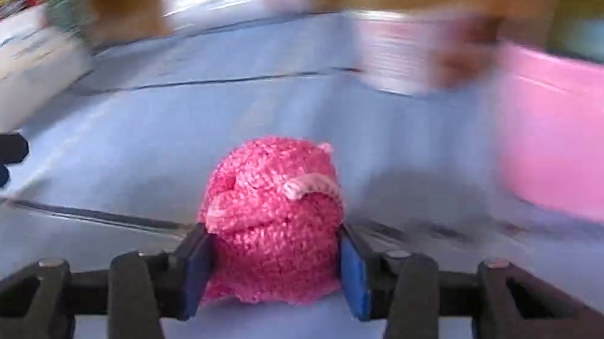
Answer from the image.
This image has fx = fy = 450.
Is the pink fuzzy toy seen at <271, 207> small enough across to fit a 0.021 metres opening?
A. No B. Yes
Answer: A
What's the range from the camera to the pink fuzzy toy seen at <271, 207>?
A. 0.263 metres B. 0.565 metres C. 0.123 metres D. 1.213 metres
Answer: C
